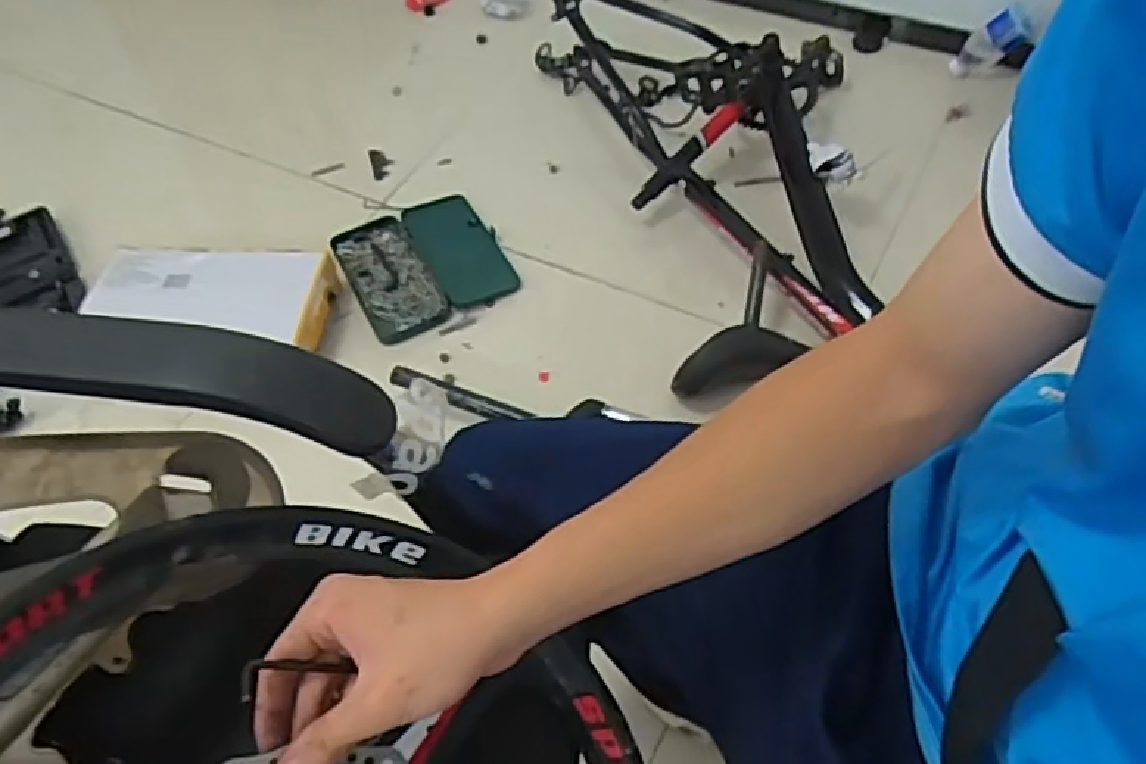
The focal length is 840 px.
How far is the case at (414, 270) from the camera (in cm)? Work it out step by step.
Endpoints: (353, 293), (495, 233)
Actual size ~ 24.9 cm
Size in pixels = sqrt((495 - 353)**2 + (293 - 233)**2) = 154 px
Depth = focal length * actual size / size in pixels = 840 * 24.9 / 154 = 135.8 cm
